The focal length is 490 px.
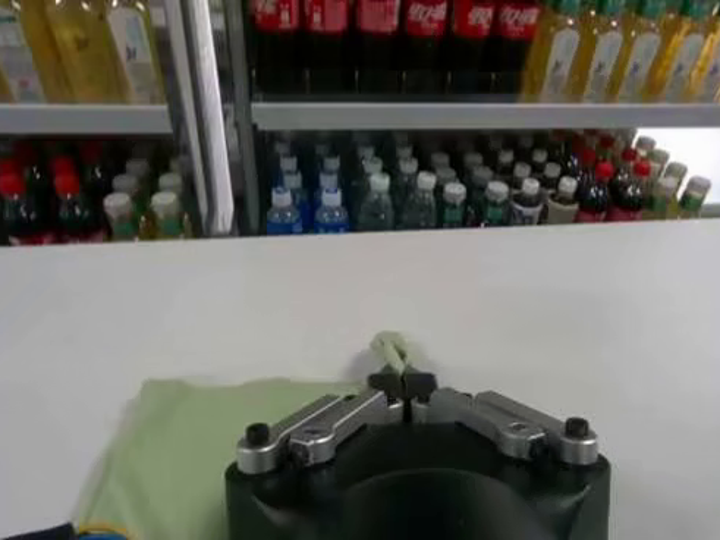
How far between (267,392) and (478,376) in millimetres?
97

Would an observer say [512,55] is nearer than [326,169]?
Yes

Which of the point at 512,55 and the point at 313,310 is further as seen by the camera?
the point at 512,55

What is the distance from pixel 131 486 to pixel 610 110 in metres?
0.846

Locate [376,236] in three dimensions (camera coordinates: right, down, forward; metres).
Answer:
(0.011, -0.021, 0.313)

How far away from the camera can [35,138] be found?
0.853 m

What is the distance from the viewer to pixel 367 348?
0.237 m

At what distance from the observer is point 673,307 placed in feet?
0.890

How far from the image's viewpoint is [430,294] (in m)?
0.271

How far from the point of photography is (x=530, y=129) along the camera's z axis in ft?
3.376

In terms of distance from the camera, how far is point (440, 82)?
752 millimetres

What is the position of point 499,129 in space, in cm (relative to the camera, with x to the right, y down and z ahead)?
(30.0, -30.0, 102.9)

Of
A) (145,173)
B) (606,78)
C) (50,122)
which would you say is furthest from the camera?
(145,173)

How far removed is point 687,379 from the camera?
0.748 feet

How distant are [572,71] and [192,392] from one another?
0.788 m

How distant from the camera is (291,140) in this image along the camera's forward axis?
976 mm

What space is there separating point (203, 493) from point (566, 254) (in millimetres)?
250

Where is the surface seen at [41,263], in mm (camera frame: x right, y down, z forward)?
(-175, -4, 278)

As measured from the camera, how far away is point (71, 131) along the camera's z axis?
0.699 meters

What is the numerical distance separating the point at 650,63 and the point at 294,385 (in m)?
0.837

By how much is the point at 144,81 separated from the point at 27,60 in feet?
0.456

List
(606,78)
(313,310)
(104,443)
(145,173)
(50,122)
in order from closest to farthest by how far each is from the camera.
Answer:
(104,443) < (313,310) < (50,122) < (606,78) < (145,173)
